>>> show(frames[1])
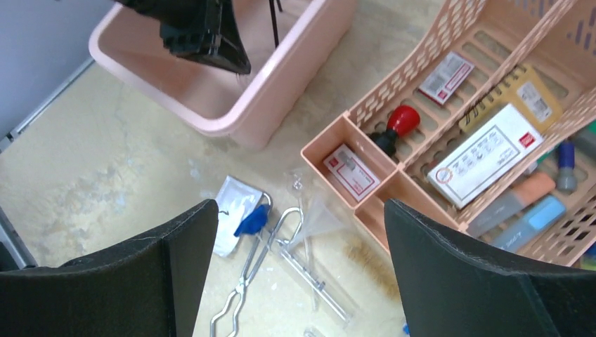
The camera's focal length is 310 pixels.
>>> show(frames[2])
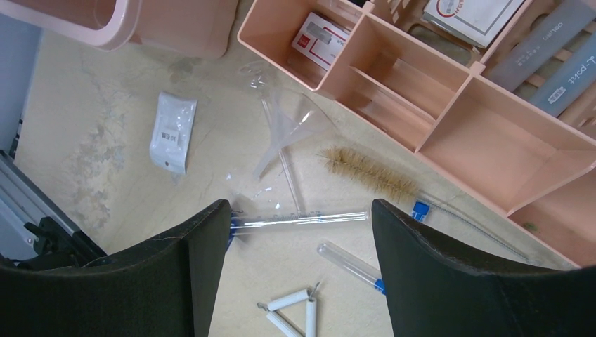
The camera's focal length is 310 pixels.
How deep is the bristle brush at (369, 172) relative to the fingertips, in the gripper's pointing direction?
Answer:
10.5 cm
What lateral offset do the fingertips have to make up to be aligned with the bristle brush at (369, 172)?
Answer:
right by 6.6 cm
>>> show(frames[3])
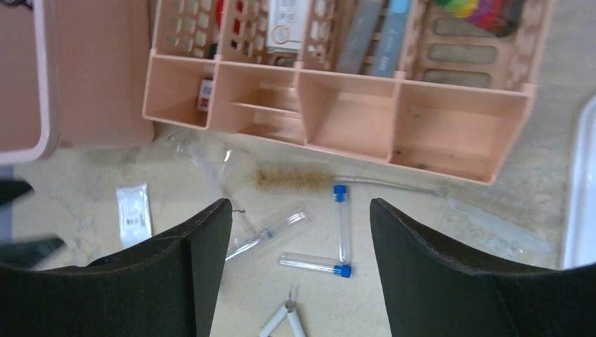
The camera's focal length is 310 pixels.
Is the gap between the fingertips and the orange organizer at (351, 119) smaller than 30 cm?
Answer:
yep
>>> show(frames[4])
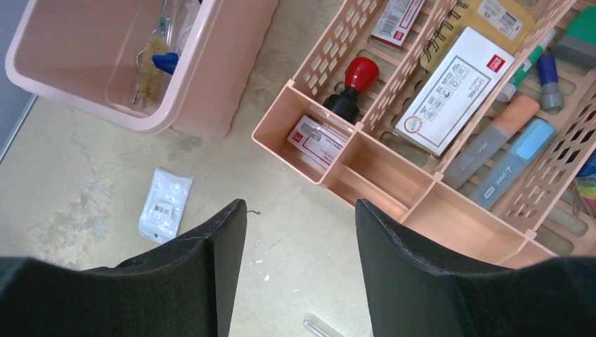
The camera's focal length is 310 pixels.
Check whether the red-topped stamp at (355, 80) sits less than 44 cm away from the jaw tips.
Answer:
yep
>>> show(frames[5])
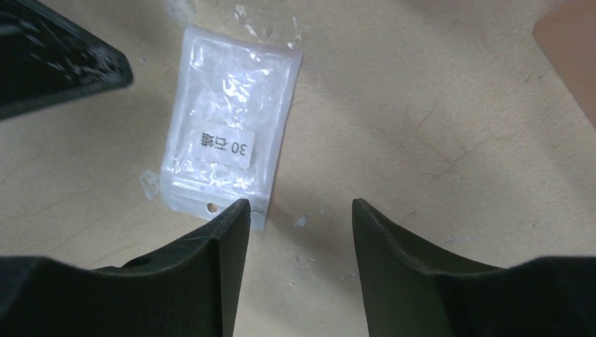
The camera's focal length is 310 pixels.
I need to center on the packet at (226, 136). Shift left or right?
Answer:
left
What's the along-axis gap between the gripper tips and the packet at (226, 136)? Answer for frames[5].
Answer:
3.2 cm
